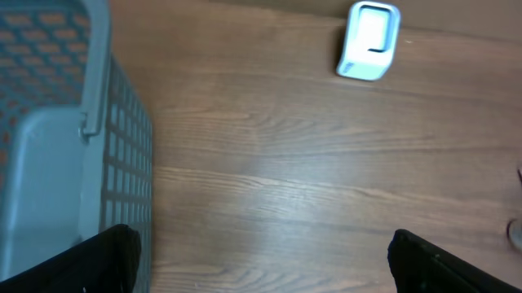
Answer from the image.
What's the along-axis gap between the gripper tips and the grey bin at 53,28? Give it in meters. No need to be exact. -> 0.25 m.
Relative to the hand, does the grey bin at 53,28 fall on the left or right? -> Left.
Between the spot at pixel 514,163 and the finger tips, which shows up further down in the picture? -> The finger tips.
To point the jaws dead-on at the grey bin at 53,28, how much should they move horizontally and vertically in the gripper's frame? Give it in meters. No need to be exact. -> Left 0.24 m / up 0.06 m.
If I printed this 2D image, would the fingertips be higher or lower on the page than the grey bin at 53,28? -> Lower.
